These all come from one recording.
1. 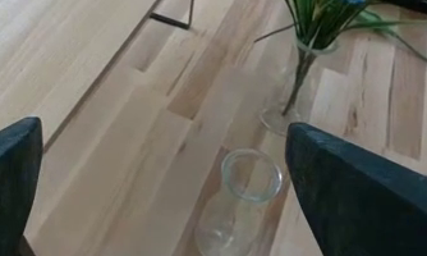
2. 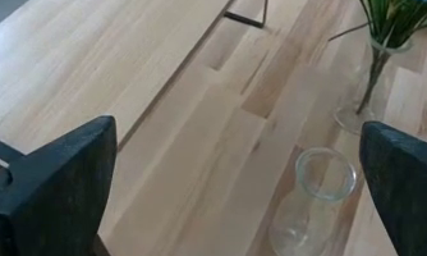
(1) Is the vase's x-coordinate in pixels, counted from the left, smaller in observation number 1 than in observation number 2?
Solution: Yes.
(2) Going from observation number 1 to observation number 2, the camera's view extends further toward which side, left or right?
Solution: Left.
